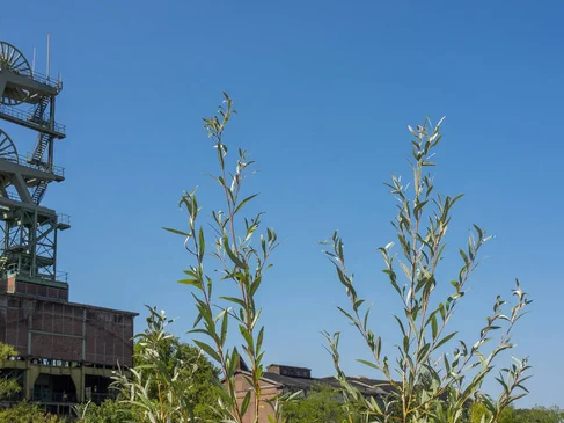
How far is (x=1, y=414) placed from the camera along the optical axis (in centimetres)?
3327

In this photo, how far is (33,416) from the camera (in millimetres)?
37447

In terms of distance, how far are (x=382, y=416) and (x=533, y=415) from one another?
73.6 metres

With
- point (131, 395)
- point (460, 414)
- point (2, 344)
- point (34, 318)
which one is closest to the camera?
point (460, 414)

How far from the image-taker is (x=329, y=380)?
65.0 meters

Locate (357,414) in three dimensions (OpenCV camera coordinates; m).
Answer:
(0.41, 1.11, 3.77)

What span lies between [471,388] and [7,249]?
1928 inches

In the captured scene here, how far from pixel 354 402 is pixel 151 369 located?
1.54 m

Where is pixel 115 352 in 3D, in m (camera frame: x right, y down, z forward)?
(-12.30, 10.42, 50.33)

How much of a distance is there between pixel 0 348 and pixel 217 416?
118ft

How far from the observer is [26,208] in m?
48.0

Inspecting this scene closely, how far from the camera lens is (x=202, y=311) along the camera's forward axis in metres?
3.52

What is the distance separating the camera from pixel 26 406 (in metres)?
39.0

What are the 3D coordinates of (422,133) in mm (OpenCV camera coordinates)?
(869, -482, 4327)

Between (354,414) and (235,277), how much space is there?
984mm

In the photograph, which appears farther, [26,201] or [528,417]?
[528,417]

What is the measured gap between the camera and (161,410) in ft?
13.4

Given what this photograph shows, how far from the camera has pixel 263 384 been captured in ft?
177

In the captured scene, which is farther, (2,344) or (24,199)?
(24,199)

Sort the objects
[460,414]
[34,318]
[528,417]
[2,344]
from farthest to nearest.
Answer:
1. [528,417]
2. [34,318]
3. [2,344]
4. [460,414]

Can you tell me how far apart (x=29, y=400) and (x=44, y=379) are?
289 cm

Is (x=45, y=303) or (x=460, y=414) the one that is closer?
(x=460, y=414)

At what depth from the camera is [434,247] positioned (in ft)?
13.6
